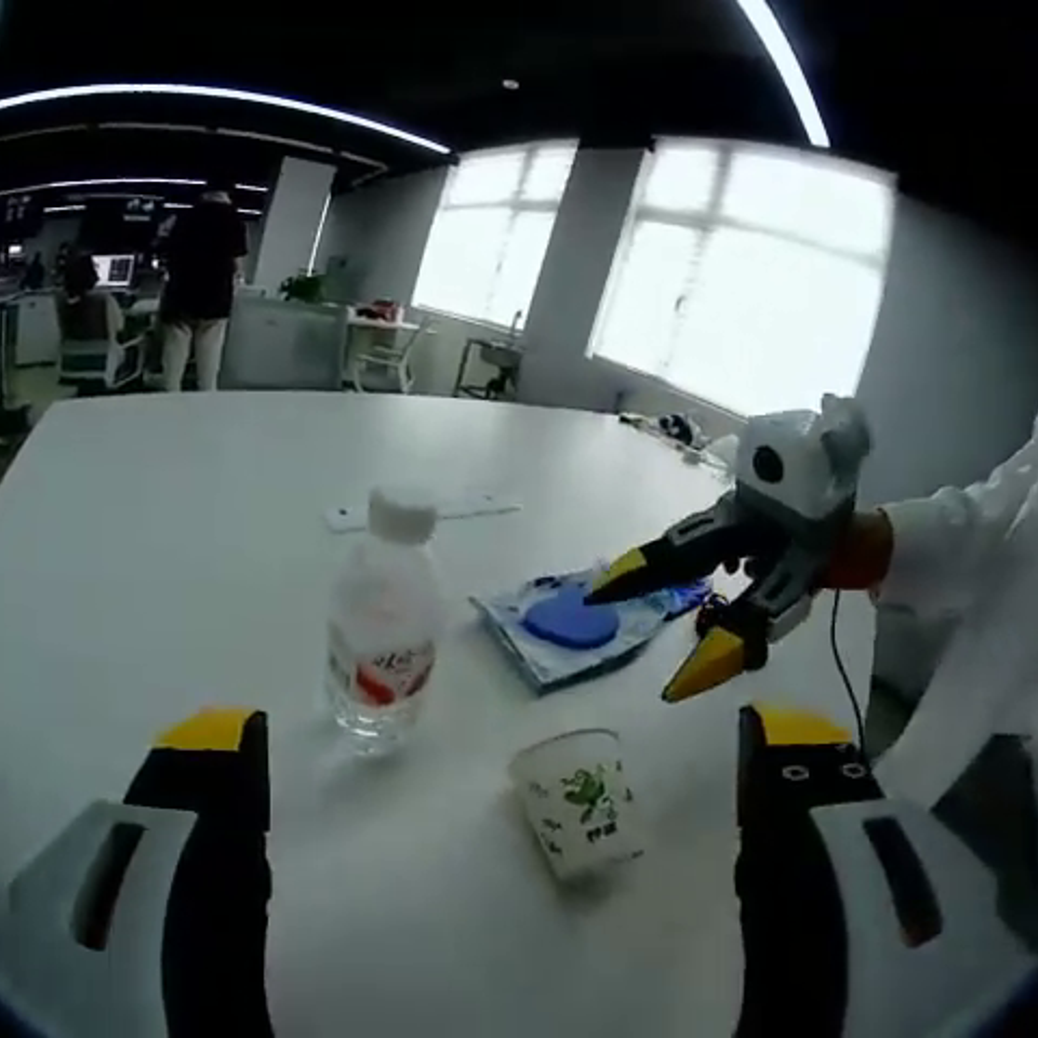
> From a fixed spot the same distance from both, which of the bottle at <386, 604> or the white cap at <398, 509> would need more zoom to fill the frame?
the white cap
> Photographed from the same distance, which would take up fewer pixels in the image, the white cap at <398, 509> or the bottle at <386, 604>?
the white cap
